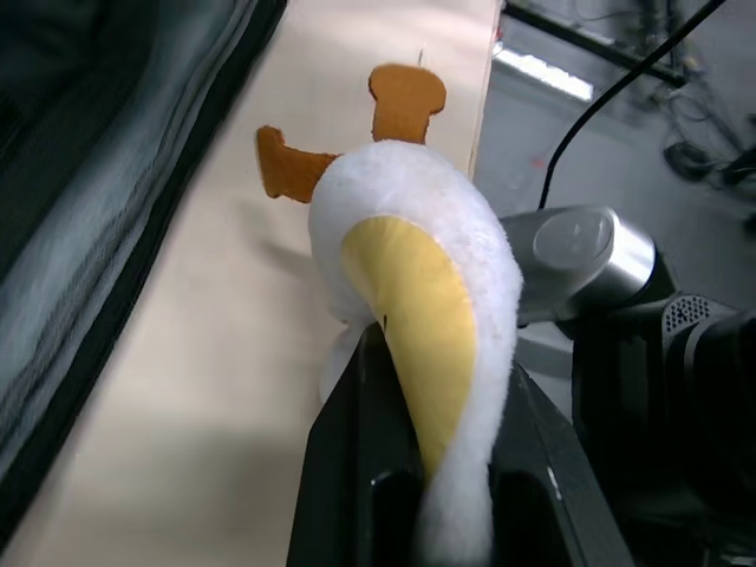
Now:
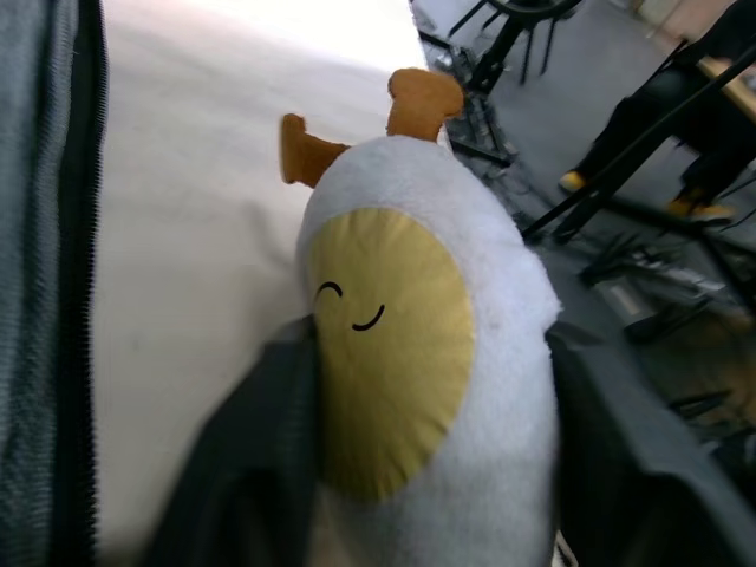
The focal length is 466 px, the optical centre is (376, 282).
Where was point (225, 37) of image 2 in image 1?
out of view
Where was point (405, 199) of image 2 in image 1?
moved
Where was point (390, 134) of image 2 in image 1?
on the gripper
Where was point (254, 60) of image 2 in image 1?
out of view
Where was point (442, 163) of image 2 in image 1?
on the gripper
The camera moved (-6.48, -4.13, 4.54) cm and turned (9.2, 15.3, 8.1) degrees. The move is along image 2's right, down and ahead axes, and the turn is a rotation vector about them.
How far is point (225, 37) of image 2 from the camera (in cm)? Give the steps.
Match in image 1: out of view, so can't triangulate
Depth by eye ≈ 21.4 cm
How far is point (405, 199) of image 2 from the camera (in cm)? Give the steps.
Match in image 1: it moved, so can't triangulate
Depth by eye ≈ 8.1 cm
